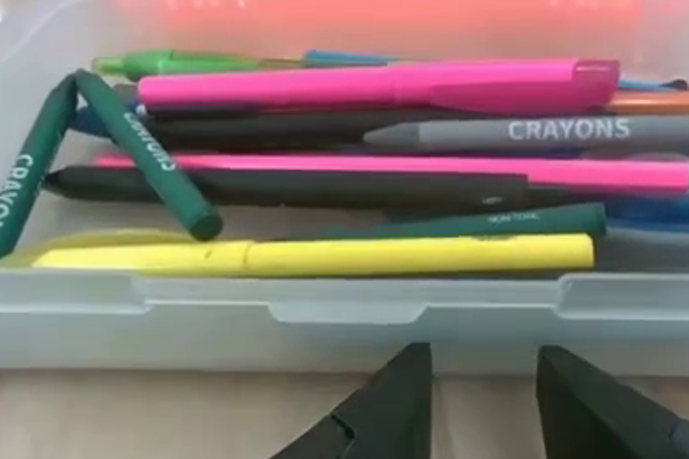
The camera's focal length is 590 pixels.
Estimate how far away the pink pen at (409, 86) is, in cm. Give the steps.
Actual size ≈ 12.3 cm
Endpoints: (138, 86), (614, 86)
Apparent size = 614 − 138 = 476 px
Depth = focal length × actual size / apparent size = 590 × 12.3 / 476 = 15.2 cm
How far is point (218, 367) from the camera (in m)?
0.123
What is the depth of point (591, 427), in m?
0.079
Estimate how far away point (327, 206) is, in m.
0.141
